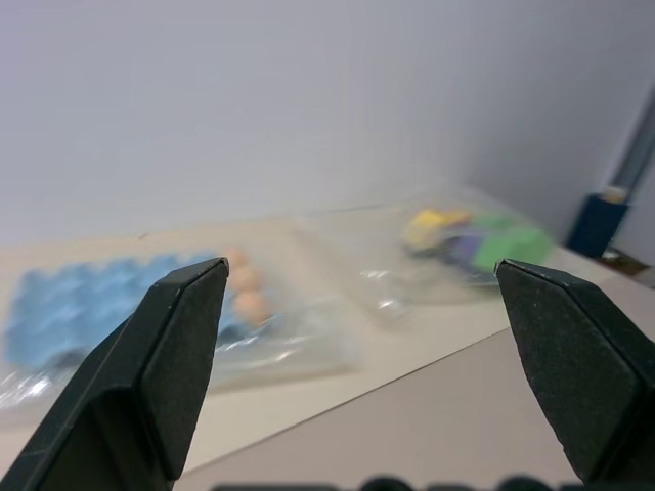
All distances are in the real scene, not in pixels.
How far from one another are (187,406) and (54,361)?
32.1 cm

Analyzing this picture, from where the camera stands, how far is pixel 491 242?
548 millimetres

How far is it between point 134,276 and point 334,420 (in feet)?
0.824

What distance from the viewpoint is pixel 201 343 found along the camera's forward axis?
3.24 inches

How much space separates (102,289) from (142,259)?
0.213ft

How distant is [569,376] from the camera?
74mm

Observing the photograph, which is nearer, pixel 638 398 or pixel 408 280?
pixel 638 398

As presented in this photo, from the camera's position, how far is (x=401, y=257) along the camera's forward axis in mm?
623

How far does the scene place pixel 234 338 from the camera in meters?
0.383

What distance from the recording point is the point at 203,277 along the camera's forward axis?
8.4cm

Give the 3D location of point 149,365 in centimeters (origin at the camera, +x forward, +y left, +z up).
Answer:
(6.1, 2.7, -1.8)

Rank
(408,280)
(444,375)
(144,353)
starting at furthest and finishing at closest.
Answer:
(408,280) → (444,375) → (144,353)

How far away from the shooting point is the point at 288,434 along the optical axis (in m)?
0.329

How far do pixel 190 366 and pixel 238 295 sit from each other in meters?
0.355

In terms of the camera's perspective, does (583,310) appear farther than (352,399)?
No

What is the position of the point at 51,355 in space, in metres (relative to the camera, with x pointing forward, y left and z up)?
(0.321, 0.221, -0.087)

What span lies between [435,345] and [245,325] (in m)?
0.218

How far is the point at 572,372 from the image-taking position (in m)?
0.073

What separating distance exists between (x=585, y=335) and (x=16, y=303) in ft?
1.456

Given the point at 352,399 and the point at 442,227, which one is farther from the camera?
the point at 442,227

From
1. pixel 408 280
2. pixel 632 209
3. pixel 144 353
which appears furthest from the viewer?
pixel 632 209

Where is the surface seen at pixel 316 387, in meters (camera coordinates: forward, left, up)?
(0.377, 0.010, -0.131)

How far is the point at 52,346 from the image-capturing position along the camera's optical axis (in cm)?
32.8
